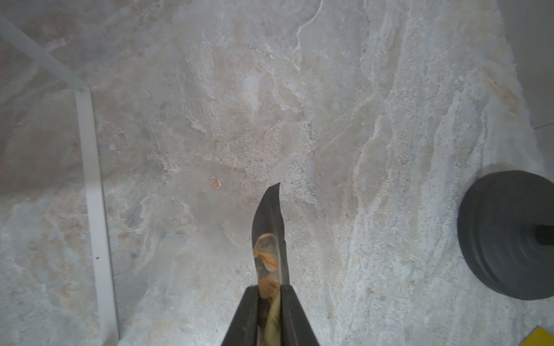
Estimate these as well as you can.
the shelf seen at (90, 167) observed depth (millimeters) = 167
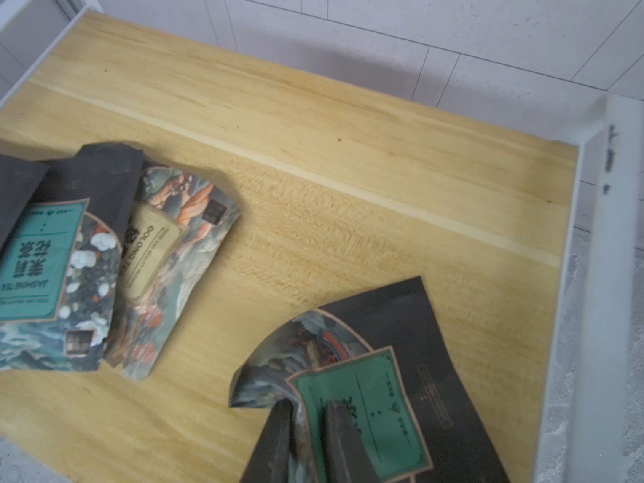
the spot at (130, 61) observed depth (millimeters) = 164
